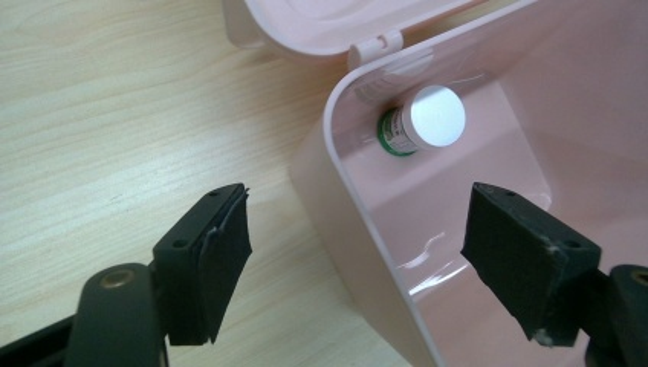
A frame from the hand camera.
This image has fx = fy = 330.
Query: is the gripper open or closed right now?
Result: open
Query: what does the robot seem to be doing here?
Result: moving a small bottle into or out of a box
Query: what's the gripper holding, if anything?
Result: it isn't holding anything.
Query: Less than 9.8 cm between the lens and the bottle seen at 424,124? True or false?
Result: False.
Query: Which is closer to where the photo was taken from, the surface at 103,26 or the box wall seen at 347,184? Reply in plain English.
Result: The box wall seen at 347,184.
